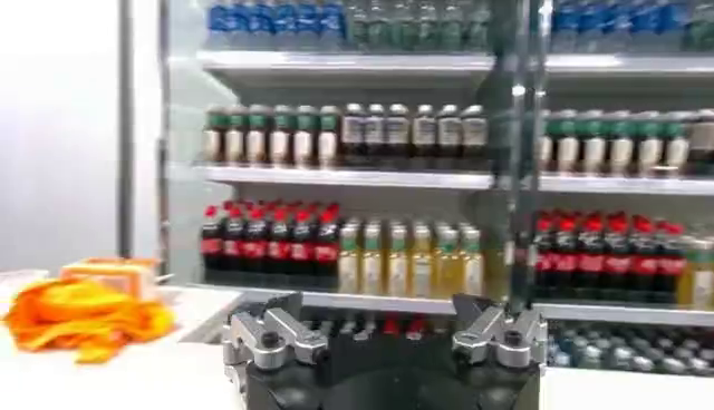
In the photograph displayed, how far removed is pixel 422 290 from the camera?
1053 mm

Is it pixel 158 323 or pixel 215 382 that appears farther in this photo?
pixel 158 323

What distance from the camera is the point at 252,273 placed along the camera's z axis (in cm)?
109.7

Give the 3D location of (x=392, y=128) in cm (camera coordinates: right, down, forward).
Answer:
(10.1, -24.1, 109.7)

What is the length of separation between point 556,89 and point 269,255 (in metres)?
1.060

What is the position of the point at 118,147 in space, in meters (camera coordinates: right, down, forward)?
(-1.130, -0.293, 1.726)

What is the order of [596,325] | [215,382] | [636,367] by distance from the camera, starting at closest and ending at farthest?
[215,382] → [636,367] → [596,325]

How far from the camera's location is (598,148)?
1031mm

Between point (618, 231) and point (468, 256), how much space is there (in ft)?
1.405

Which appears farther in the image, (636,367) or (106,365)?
(636,367)

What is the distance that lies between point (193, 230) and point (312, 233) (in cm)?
39.7

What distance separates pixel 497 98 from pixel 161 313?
99.4cm

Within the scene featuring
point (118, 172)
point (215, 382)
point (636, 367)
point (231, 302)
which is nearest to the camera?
point (215, 382)

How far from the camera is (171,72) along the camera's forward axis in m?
1.043

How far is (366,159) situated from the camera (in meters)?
1.099

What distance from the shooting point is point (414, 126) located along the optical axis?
1.098 m

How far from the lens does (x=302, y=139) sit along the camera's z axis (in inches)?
43.16

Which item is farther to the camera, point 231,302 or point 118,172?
point 118,172

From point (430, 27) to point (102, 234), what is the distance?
5.592ft

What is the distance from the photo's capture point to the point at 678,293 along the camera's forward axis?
1.023 meters

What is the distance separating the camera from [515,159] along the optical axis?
924mm

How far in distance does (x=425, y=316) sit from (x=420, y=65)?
0.800m

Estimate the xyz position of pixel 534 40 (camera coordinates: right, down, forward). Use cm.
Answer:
(45.0, -43.0, 92.9)
